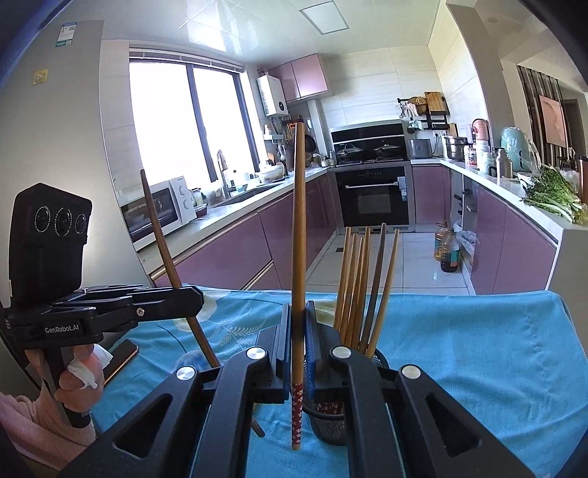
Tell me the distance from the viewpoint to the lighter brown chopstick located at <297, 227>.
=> 108 mm
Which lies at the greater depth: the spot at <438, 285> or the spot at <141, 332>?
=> the spot at <438, 285>
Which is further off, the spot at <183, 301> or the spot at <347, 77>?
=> the spot at <347, 77>
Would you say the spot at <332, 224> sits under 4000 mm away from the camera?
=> yes
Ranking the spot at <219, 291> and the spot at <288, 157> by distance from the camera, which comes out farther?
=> the spot at <288, 157>
